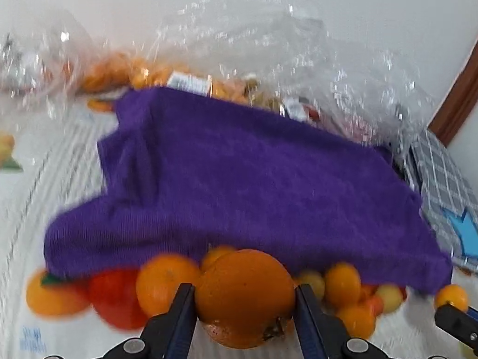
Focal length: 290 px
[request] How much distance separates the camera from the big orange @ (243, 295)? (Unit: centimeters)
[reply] Around 10.3 cm.
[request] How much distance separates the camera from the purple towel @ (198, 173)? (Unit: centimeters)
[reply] Around 26.3 cm.
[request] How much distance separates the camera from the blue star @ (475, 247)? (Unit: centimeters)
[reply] Around 35.3 cm.
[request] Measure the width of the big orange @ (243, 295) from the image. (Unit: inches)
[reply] Close to 1.6 in.
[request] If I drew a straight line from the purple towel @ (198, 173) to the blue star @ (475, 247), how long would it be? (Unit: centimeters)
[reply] The distance is about 43.9 cm.
